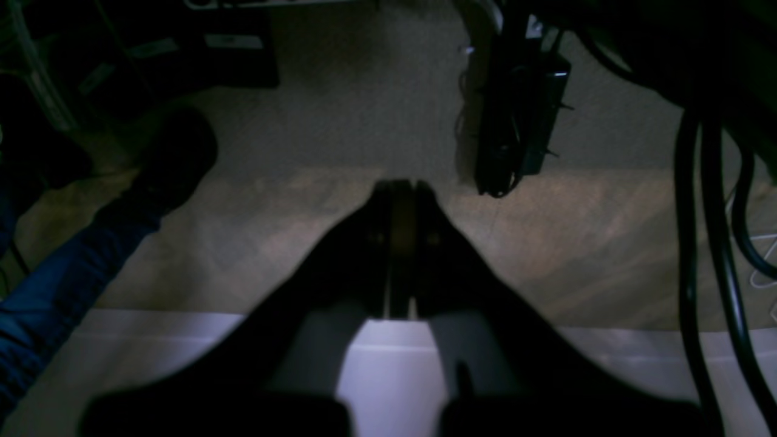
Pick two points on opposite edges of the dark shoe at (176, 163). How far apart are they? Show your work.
True size: about 17.1 cm
Edges: (154, 201), (204, 118)
Size in pixels = sqrt((204 - 154)^2 + (201 - 118)^2) = 97 px
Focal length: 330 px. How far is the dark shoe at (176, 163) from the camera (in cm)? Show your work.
Depth = focal length * true size / size in pixels = 330 * 17.1 / 97 = 58.2 cm
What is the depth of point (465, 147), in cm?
60.9
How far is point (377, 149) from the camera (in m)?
0.620
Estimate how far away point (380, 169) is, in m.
0.648
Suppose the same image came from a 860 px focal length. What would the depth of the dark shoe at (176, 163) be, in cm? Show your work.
Depth = focal length * true size / size in pixels = 860 * 17.1 / 97 = 151.6 cm
